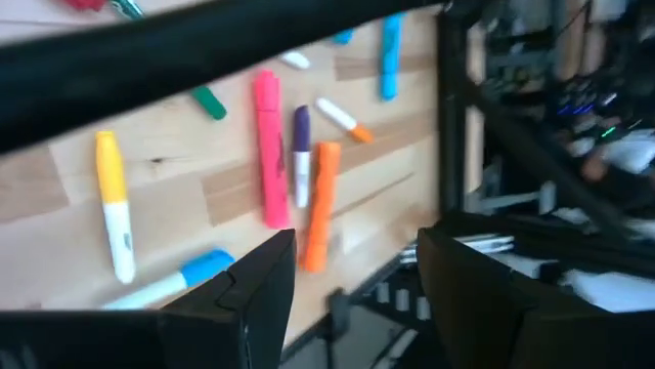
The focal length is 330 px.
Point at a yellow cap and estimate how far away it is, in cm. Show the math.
Pixel: (107, 153)
Opposite edges: (104, 131), (115, 202)
Span in pixels = √((115 - 104)² + (202 - 131)²) = 72 px
Actual span ≈ 3.9 cm
Depth = focal length × actual span / span in pixels = 330 × 3.9 / 72 = 17.9 cm
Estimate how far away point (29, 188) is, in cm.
16.3
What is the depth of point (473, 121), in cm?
54.4
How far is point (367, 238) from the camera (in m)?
0.392
